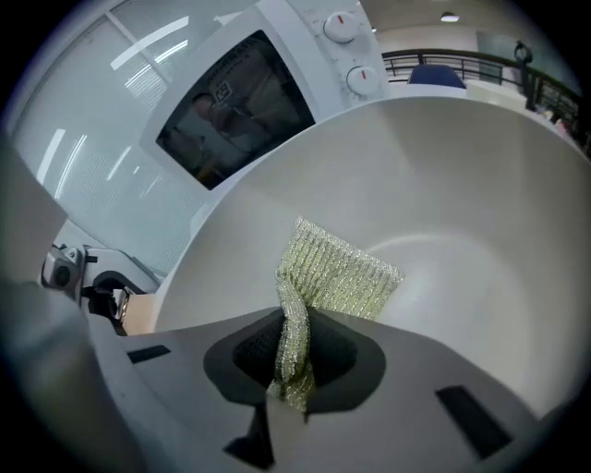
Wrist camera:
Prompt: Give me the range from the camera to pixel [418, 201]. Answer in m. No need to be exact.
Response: 0.10 m

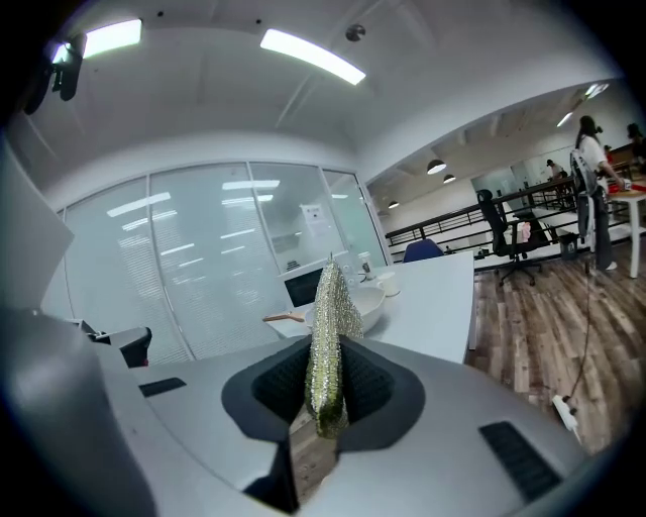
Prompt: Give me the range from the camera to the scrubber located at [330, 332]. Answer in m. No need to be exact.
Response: 0.09 m

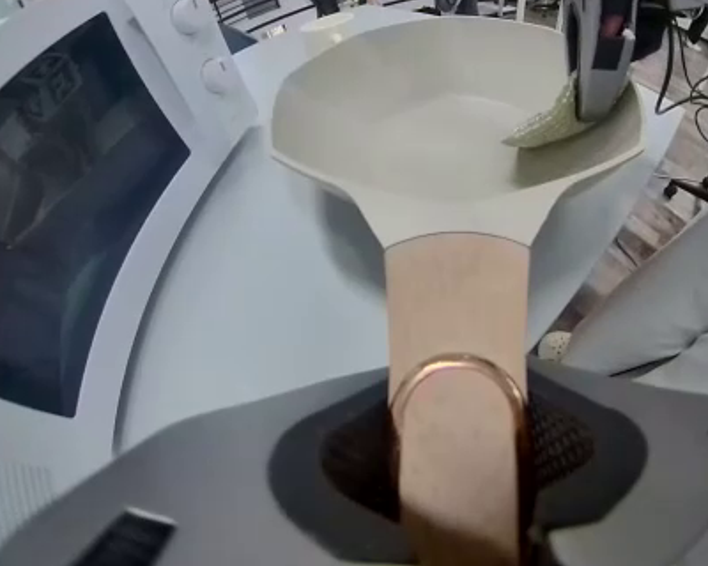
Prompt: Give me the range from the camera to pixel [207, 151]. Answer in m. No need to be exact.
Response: 0.28 m

